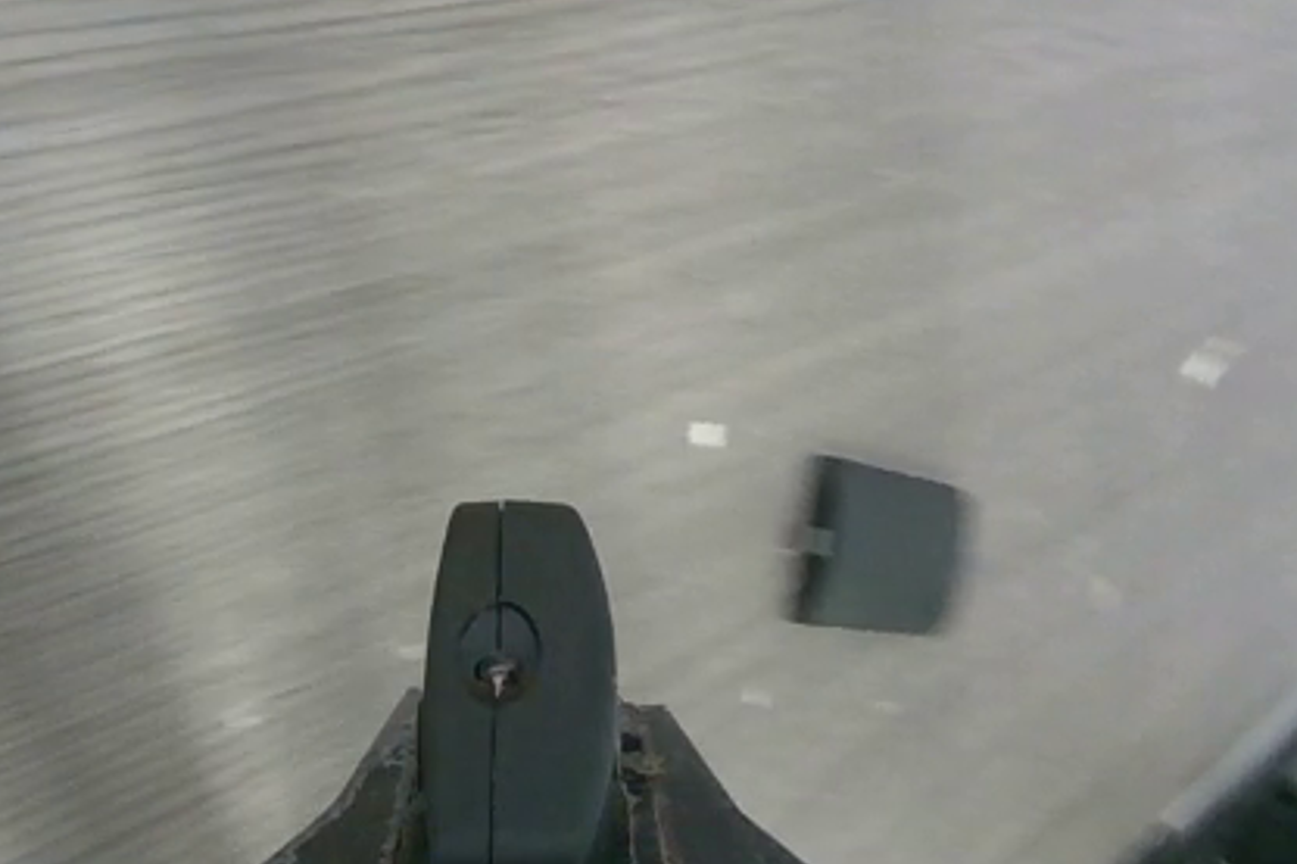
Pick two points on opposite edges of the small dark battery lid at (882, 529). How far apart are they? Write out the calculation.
Actual size ≈ 3.7 cm
Opposite edges: (869, 629), (890, 471)
Apparent size = √((890 − 869)² + (629 − 471)²) = 159 px
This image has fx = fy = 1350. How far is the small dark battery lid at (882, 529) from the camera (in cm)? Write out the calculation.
Distance from the camera = focal length × actual size ÷ apparent size = 1350 × 3.7 ÷ 159 = 31.4 cm
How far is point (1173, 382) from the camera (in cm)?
41.7
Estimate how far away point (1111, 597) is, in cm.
40.9
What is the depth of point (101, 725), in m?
0.201
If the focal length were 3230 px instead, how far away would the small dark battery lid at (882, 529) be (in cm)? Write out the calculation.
Distance from the camera = focal length × actual size ÷ apparent size = 3230 × 3.7 ÷ 159 = 75.2 cm
